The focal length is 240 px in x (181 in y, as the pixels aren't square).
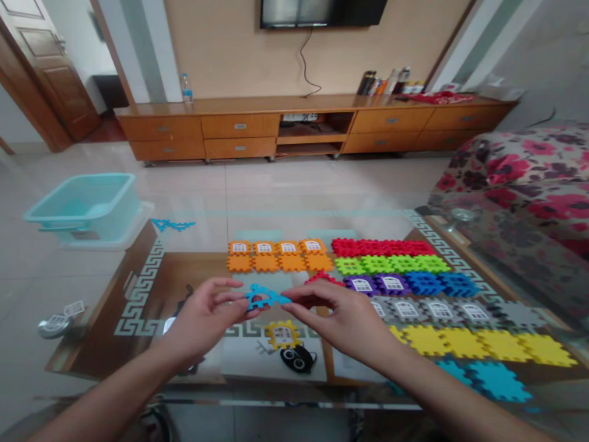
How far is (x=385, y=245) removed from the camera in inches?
23.77

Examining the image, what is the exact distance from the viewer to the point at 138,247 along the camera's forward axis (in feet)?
2.059

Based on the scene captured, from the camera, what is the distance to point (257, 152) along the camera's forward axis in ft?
5.844

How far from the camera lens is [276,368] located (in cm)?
51.5

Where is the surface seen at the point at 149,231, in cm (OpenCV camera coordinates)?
(-44.5, 4.1, 66.2)

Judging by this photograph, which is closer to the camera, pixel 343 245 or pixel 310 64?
pixel 343 245

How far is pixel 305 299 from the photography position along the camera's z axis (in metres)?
0.334

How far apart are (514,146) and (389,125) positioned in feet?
2.948

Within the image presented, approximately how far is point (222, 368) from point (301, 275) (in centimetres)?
34.4

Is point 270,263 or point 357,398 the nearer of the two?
point 270,263

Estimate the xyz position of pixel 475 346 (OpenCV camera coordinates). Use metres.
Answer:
(0.267, 0.254, 0.434)

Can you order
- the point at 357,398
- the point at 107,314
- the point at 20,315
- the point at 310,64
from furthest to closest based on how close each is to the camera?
the point at 310,64
the point at 20,315
the point at 357,398
the point at 107,314

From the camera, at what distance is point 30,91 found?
4.532ft

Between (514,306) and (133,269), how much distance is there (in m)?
0.813

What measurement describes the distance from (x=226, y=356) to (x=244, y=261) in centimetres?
32.0

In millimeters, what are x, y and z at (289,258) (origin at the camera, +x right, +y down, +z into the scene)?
(-13, 108, 534)

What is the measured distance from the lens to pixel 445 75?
1948mm

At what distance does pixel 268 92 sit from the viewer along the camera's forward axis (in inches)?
69.85

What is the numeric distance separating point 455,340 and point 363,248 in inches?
9.52

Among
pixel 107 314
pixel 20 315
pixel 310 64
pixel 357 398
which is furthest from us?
pixel 310 64

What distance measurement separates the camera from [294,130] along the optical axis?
188.2 cm

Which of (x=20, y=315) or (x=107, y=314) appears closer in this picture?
(x=107, y=314)

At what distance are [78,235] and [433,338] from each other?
2.358ft
